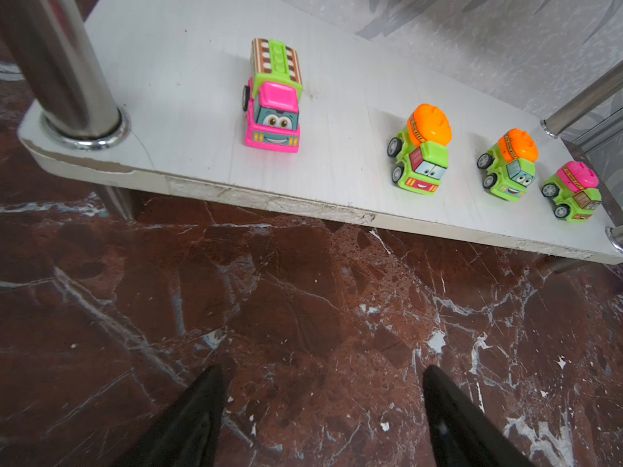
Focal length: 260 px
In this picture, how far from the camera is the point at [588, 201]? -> approximately 22.2 centimetres
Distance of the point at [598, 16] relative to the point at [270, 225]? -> approximately 59.5 centimetres
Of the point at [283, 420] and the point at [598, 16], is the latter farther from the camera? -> yes
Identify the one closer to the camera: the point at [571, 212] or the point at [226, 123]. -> the point at [226, 123]
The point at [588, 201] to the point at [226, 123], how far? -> approximately 30.8 centimetres
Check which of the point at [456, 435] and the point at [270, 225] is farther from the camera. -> the point at [270, 225]
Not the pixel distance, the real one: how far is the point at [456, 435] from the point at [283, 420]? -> approximately 11.5 centimetres
